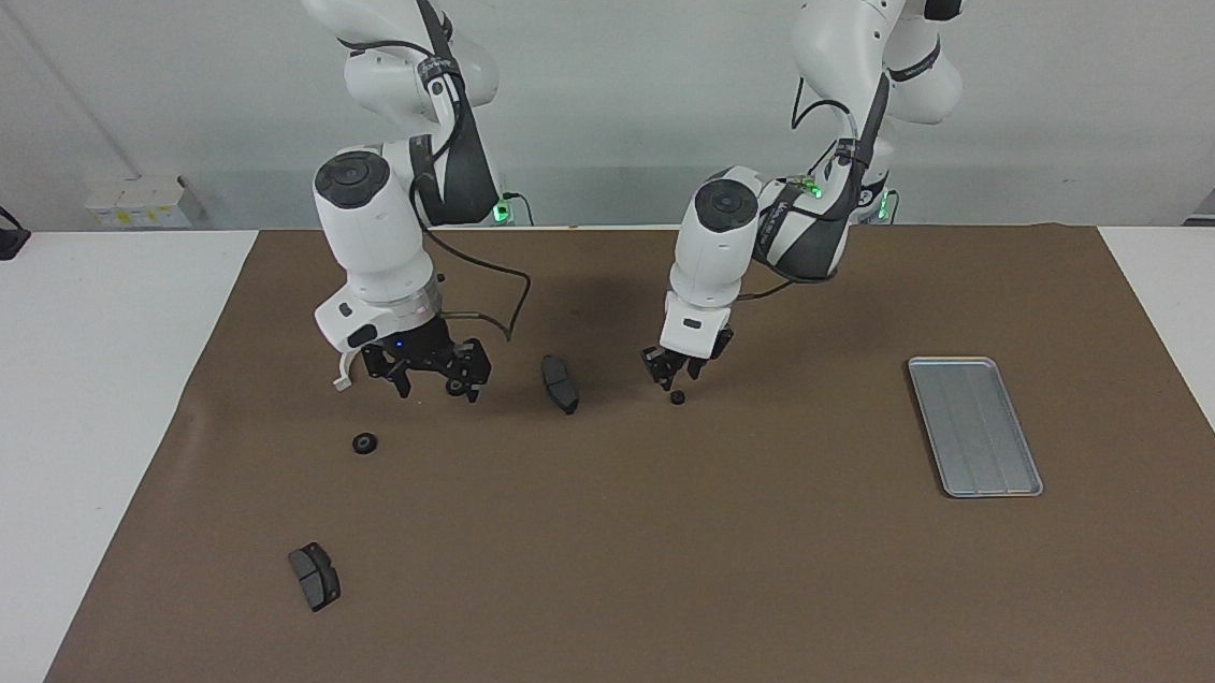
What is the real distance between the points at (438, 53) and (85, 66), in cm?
147.3
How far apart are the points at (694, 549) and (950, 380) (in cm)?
49.4
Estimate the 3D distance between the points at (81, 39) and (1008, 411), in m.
2.118
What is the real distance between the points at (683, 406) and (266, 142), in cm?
148.1
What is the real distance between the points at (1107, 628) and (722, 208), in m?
0.725
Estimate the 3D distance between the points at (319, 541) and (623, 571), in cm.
40.9
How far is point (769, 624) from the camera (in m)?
0.832
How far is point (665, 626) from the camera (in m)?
0.827
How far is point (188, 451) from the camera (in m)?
0.952
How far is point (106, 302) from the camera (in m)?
1.111
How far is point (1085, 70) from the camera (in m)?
1.720
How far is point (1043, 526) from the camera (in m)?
0.914
